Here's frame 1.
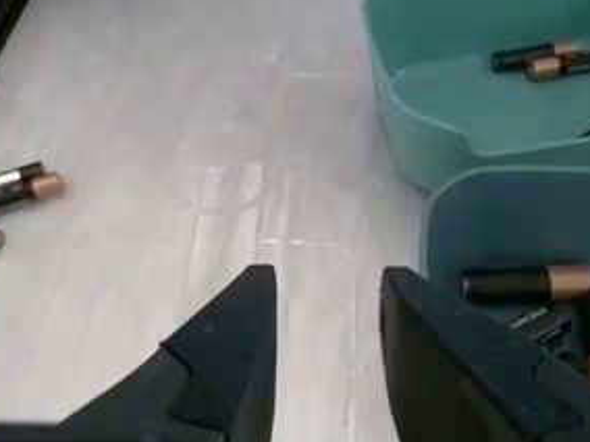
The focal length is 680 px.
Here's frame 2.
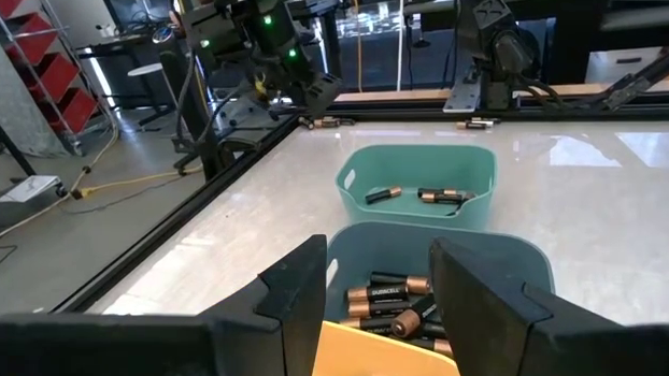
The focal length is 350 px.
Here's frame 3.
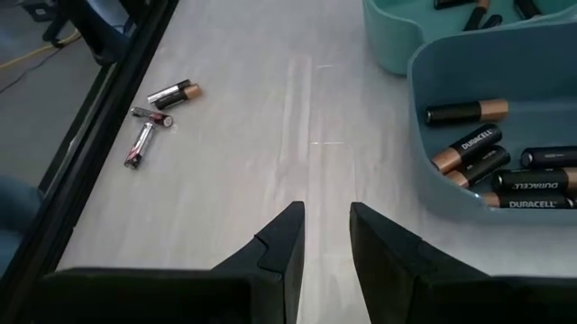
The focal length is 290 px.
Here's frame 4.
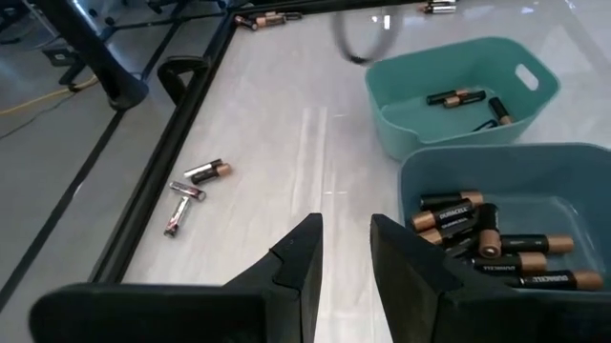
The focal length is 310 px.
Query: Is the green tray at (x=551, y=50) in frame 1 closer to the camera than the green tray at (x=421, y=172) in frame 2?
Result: Yes
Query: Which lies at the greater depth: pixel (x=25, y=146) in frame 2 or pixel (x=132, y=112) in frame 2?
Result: pixel (x=132, y=112) in frame 2
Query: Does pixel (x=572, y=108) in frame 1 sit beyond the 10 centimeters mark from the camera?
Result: Yes
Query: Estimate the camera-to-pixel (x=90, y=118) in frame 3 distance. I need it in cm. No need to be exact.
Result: 27
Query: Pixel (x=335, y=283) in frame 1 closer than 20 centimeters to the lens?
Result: No
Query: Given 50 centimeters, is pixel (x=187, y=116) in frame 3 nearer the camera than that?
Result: Yes
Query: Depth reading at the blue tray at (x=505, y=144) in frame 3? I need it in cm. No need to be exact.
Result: 19
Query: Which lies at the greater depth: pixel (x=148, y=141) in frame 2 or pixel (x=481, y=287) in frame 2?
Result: pixel (x=148, y=141) in frame 2
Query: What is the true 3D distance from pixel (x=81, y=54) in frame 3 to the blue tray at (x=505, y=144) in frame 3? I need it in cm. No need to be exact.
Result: 251
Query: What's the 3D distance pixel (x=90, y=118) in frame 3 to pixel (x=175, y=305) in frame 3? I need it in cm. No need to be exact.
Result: 30
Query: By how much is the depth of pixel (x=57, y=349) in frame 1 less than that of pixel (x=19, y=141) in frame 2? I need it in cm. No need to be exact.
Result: 288
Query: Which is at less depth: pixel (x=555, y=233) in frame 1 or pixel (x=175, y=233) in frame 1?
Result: pixel (x=555, y=233) in frame 1
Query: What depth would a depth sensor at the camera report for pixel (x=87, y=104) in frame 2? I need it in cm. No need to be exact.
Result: 365
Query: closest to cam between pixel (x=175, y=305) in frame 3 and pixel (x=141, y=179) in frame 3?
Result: pixel (x=175, y=305) in frame 3
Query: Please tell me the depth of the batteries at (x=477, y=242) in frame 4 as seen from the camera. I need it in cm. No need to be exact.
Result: 24
